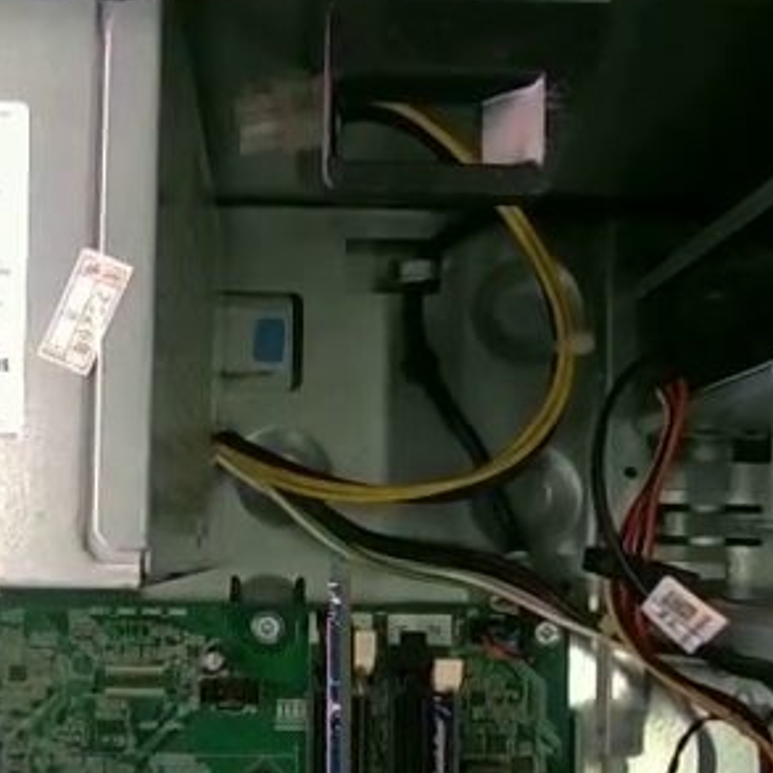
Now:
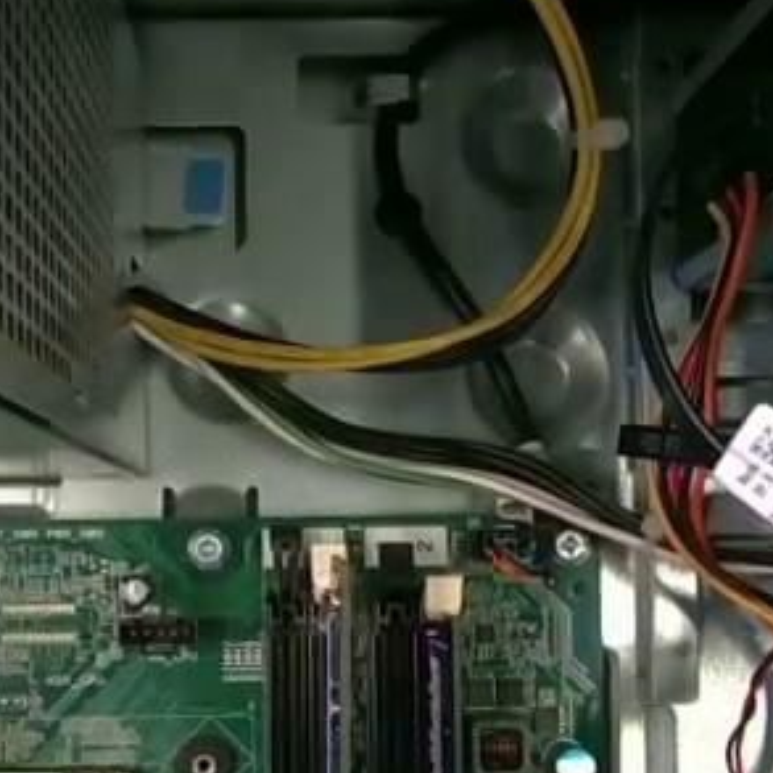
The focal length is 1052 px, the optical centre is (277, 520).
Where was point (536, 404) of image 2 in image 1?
[524, 517]
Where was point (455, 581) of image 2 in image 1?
[457, 663]
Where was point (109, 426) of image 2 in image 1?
[206, 545]
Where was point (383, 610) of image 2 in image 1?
[401, 681]
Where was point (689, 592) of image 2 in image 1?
[639, 668]
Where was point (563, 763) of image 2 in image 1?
out of view
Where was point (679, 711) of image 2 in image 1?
[628, 760]
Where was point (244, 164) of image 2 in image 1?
[301, 323]
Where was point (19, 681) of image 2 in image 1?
[118, 725]
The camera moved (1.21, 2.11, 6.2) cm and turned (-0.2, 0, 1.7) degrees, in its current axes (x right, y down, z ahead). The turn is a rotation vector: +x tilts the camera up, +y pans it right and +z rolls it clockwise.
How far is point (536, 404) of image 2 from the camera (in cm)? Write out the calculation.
Match in image 1: (524, 517)
Lens distortion: small
Without the rotation = (524, 517) rotated by (0.2, 0, -1.7) degrees = (524, 506)
Shift in y = 506 - 404 = 102 px
Pixels from centre = 506 - 520 = -14 px
Depth = (focal length * move down - pixels from centre * move ahead) / shift = (1052 * 2.11 - (-14) * 6.2) / 102 = (2219.72 - (-86.8)) / 102 = 2306.52 / 102 = 22.6 cm
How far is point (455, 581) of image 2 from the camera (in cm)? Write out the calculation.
Match in image 1: (457, 663)
Lens distortion: small
Without the rotation = (457, 663) rotated by (0.2, 0, -1.7) degrees = (461, 654)
Shift in y = 654 - 581 = 73 px
Pixels from centre = 654 - 520 = 134 px
Depth = (focal length * move down - pixels from centre * move ahead) / shift = (1052 * 2.11 - 134 * 6.2) / 73 = (2219.72 - 830.8) / 73 = 1388.92 / 73 = 19.0 cm
